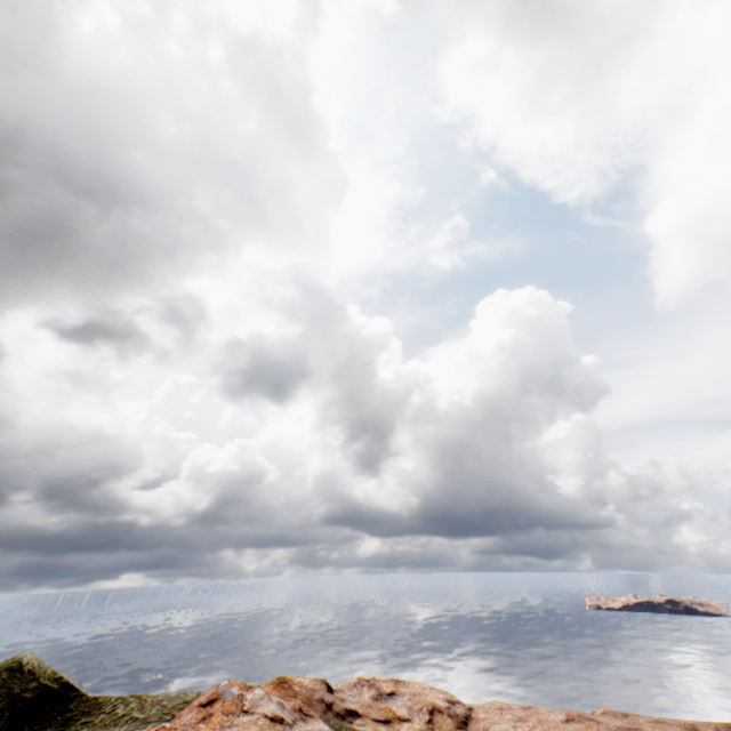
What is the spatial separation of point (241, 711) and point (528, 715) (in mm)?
30440

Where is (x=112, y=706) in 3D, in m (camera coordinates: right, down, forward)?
(-17.35, 23.38, 25.06)

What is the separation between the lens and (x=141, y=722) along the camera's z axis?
23859 millimetres

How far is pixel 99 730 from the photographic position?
23.3 metres

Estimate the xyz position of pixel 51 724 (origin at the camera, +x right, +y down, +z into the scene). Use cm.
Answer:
(-1992, 2282, 2322)

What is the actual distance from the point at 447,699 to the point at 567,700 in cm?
4900

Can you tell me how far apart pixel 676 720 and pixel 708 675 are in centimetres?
6026

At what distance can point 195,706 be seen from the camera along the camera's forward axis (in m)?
23.4

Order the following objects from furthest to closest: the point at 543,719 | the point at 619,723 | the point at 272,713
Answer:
the point at 619,723 > the point at 543,719 > the point at 272,713

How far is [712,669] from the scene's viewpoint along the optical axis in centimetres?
7969

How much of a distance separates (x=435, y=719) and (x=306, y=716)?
14523 mm

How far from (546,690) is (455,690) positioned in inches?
683

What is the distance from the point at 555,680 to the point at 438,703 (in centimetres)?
6122

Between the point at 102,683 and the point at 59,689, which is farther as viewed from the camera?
the point at 102,683

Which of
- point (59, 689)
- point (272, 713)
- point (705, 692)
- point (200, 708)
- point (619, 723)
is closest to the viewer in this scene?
point (272, 713)

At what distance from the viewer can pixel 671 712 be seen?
60.6 metres

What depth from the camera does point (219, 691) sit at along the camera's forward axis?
24.0 meters

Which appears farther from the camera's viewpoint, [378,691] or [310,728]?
[378,691]

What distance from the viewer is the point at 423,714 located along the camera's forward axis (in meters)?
32.6

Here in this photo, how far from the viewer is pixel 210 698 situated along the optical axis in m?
23.8

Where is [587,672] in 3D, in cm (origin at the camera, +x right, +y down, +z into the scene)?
(4809, 6639, 7912)

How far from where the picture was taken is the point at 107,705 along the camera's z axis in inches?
989

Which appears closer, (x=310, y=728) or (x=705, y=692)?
(x=310, y=728)
